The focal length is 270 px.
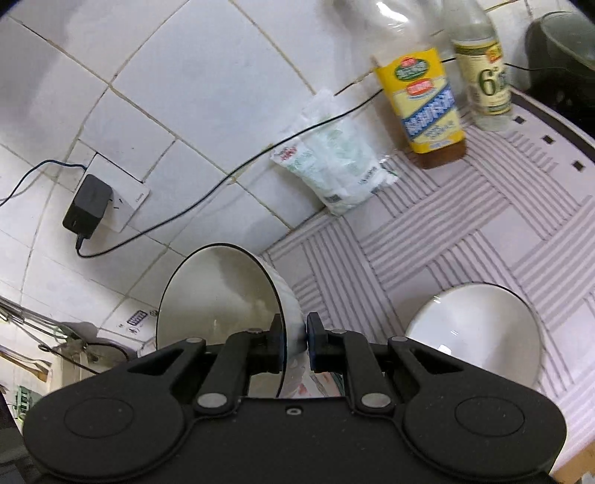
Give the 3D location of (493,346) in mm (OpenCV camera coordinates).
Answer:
(201, 87, 212)

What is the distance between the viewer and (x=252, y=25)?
0.211 metres

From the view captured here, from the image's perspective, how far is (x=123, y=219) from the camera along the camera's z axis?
0.336 metres

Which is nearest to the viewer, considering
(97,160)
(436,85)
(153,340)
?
(436,85)

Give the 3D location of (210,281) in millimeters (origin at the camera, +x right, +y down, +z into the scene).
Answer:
(-59, 16, 190)

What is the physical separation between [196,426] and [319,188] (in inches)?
13.14

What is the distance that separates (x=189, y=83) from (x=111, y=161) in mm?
138

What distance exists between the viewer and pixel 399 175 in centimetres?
36.8

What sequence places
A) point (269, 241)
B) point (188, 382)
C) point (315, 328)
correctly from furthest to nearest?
1. point (269, 241)
2. point (315, 328)
3. point (188, 382)

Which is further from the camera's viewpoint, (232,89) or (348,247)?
(348,247)

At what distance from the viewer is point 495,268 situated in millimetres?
241

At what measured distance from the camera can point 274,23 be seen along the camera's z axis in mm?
215

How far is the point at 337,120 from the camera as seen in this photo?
0.969 ft

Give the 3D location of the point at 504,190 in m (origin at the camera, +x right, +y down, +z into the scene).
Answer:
(0.264, -0.085, 0.260)

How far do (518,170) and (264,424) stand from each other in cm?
39.2

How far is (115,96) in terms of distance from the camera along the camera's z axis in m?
0.219

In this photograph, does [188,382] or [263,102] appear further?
[263,102]

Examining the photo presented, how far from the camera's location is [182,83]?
0.789 ft

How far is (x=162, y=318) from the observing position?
18.0 cm

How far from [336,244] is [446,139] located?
0.213m

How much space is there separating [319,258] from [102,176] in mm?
324

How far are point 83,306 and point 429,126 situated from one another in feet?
2.199

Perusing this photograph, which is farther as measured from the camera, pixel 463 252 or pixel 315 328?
pixel 463 252
